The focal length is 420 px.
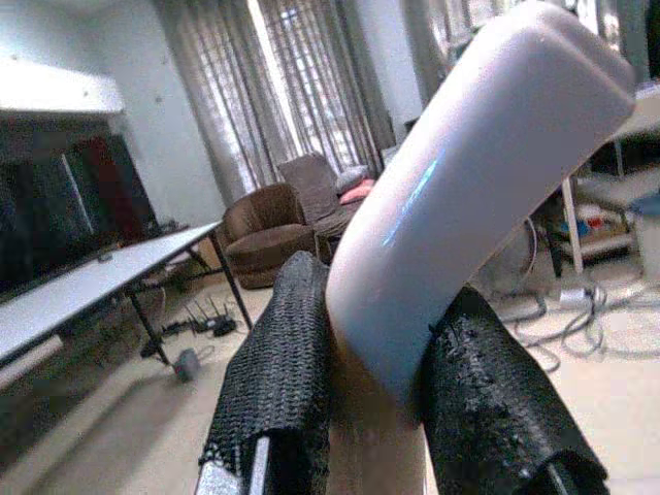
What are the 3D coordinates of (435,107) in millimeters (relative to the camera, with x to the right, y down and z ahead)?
(17, -23, 69)

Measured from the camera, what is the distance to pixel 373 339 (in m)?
0.07

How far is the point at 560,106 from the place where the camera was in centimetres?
6.1

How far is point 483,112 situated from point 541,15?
17 millimetres

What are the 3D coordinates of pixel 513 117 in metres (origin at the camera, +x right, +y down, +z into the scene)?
(0.027, -0.019, 0.062)

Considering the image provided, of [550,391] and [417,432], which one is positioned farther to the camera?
[417,432]

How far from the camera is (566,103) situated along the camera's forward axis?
61 mm

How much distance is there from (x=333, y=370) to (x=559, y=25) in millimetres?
65

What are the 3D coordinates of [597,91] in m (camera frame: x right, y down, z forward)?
(0.039, -0.023, 0.061)

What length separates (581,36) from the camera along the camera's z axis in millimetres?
63

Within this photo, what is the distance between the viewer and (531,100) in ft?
0.20

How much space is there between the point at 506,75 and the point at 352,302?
0.04 metres

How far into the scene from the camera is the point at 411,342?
0.07 m

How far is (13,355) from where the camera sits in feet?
2.90

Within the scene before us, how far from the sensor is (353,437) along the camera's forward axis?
0.08 m

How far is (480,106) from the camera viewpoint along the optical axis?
0.06 m

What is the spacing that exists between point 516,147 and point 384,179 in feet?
0.07

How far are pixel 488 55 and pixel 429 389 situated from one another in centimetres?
5.4
